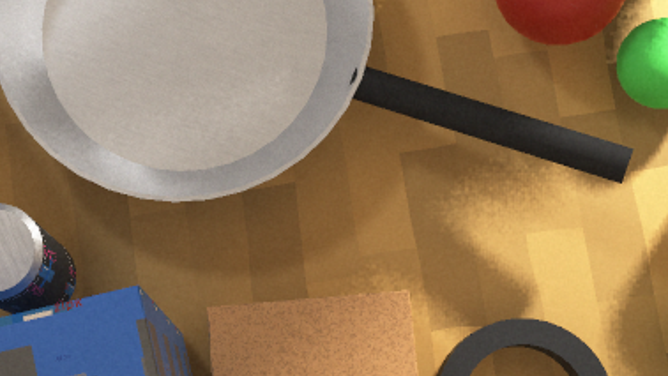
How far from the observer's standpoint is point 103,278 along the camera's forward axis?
83.8 cm

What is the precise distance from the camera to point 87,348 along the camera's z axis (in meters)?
0.54

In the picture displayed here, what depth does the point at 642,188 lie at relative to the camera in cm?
86.6

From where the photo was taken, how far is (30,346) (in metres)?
0.54

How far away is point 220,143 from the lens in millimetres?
853

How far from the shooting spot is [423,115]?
2.684ft

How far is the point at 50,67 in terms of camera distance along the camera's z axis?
0.86 meters

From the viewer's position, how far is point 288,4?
872 mm
